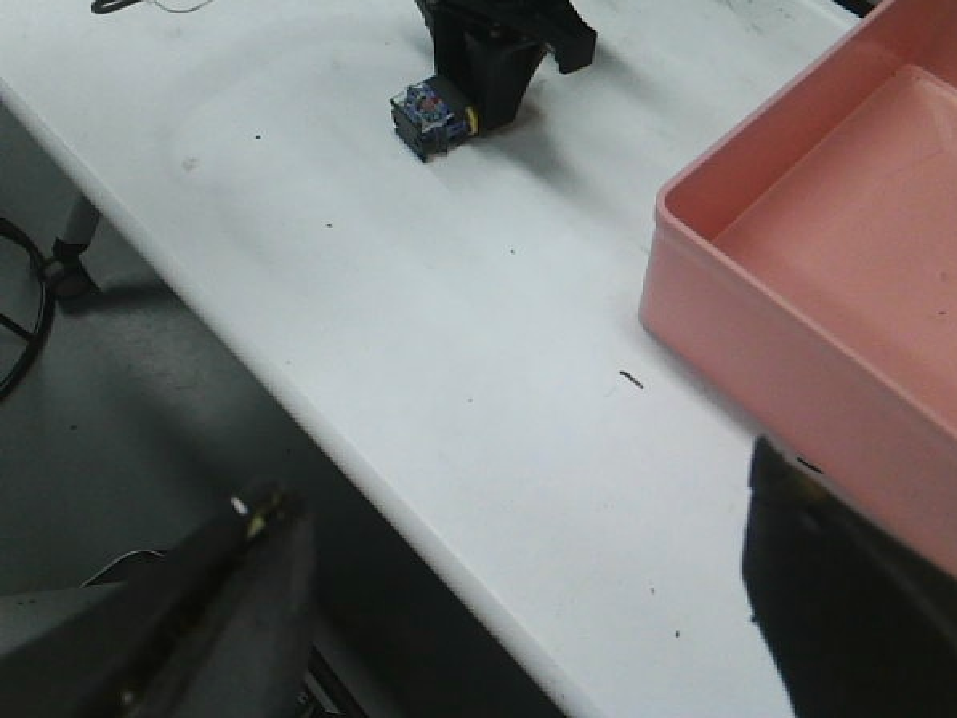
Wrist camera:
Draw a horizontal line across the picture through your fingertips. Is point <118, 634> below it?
yes
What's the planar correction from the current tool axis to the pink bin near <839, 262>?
185 mm right and 61 mm down
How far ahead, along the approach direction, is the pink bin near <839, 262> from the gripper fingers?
approx. 342 mm
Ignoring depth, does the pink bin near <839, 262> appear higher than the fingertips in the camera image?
yes
